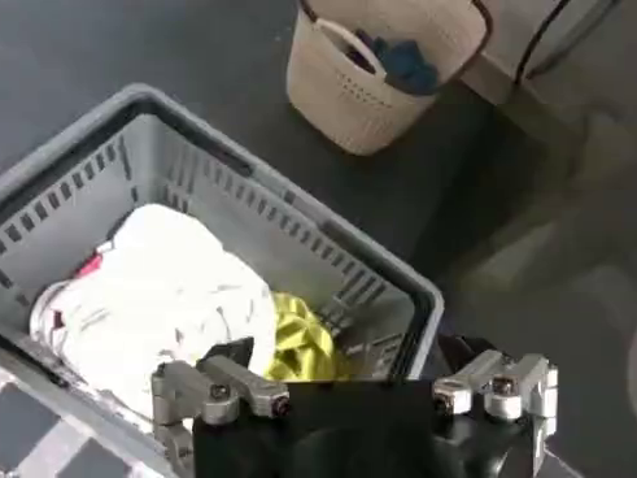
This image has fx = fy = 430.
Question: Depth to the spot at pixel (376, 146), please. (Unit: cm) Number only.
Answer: 81.8

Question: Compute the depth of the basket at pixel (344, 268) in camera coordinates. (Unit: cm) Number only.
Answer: 51.2

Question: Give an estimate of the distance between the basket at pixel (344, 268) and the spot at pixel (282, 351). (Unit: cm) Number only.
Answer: 12.9

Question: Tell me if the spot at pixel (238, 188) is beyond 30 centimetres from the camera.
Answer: yep

